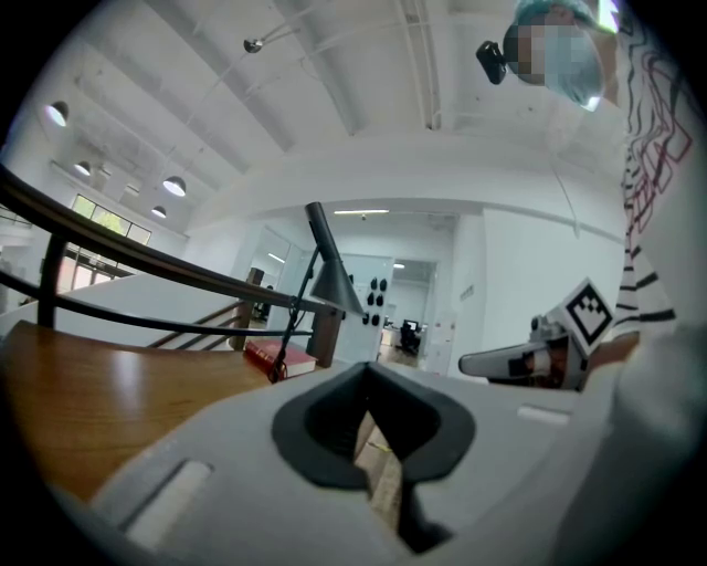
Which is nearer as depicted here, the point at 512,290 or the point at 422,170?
the point at 512,290

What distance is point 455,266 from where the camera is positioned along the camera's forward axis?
2916mm

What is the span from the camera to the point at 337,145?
93.23 inches

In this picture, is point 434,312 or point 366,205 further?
point 434,312

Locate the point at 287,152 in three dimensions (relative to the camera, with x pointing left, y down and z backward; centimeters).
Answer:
(150.5, -268.3, -281.9)

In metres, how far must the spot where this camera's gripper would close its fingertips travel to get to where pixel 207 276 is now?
0.707

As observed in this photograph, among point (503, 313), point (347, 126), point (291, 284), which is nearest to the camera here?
point (503, 313)

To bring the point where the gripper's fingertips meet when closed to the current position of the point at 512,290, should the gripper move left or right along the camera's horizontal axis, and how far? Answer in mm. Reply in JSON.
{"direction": "right", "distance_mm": 1254}

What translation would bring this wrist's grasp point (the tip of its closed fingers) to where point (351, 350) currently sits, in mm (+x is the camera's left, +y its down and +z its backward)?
(184, 1476, -3347)

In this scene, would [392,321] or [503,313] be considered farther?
[392,321]

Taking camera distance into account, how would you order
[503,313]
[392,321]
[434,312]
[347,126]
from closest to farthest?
[503,313] → [347,126] → [434,312] → [392,321]

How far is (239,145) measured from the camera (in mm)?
2617

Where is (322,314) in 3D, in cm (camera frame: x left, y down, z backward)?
(35.2, 31.6, -151.1)

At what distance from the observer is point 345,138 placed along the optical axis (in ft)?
7.806

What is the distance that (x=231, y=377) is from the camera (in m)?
0.398

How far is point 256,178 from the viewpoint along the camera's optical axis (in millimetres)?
3051

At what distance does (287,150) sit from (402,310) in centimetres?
544.5

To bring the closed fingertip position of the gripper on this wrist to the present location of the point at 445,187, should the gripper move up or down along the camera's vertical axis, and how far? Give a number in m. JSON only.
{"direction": "up", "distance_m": 1.014}

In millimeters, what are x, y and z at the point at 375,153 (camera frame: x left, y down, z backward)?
(-207, -1766, -1982)

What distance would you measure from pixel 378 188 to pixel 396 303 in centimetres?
439.9

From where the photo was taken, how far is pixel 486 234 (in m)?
1.294

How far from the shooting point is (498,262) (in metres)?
1.200

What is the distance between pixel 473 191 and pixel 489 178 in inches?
12.52

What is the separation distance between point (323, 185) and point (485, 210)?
2000 millimetres

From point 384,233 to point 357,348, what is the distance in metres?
2.721

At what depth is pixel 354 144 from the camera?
7.304ft

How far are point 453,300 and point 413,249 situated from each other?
1457 mm
